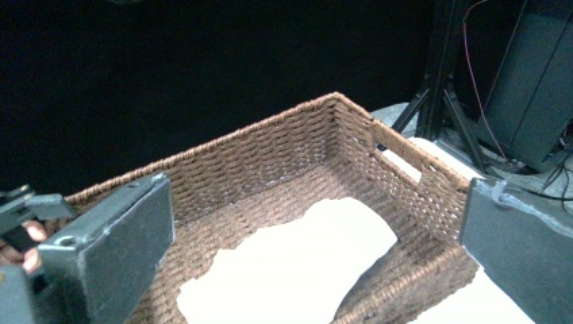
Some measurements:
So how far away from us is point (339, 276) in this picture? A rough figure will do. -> ~32 cm
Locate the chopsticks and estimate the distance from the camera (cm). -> Not in frame
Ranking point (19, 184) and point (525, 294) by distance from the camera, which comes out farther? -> Point (19, 184)
